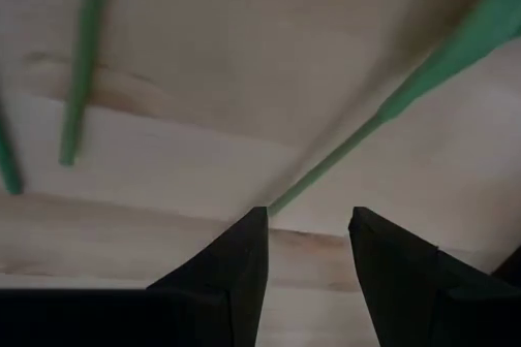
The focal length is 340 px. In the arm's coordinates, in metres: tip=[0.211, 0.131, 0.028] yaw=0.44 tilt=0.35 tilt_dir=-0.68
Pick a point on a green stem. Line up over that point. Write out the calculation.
Green stem: at (332, 161)
Going straight down, the gripper lands at: (294, 157)
Gap right in the picture ≈ 0.016 m
Gap up in the picture ≈ -0.004 m
Picture right, in the arm's axes = (cos(yaw), sin(yaw)) = (cos(0.44), sin(0.44)) = (0.905, 0.426)
Picture up, in the arm's axes = (-sin(yaw), cos(yaw)) = (-0.426, 0.905)
Move = gap right × picture right + gap up × picture up = 0.016 × (0.905, 0.426) + (-0.004) × (-0.426, 0.905) = (0.016, 0.003) m
Target = tip + move = (0.211, 0.131) + (0.016, 0.003) = (0.227, 0.134) m
Distance to move = √(0.016² + 0.003²) = 0.016 m
Already lined up (within 0.02 m)? 0.016 < 0.02, so yes
